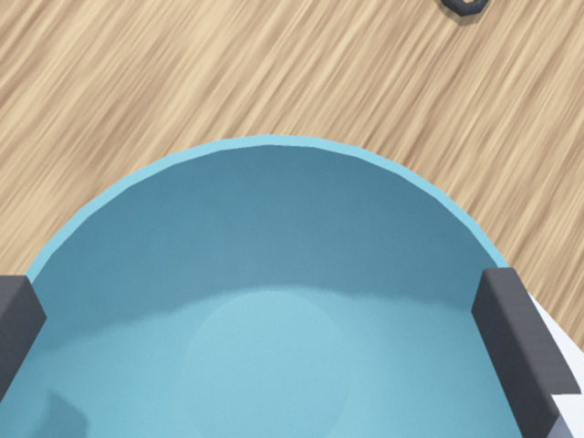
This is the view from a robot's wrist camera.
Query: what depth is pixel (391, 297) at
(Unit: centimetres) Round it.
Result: Approximately 18cm.
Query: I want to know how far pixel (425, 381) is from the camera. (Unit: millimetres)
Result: Approximately 176mm.
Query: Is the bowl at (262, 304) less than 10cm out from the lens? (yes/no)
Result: No.
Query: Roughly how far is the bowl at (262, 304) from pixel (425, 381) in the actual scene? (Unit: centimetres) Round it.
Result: Approximately 7cm.
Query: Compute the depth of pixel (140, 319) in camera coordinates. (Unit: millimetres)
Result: Approximately 169mm.
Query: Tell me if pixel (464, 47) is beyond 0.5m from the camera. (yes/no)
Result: No.
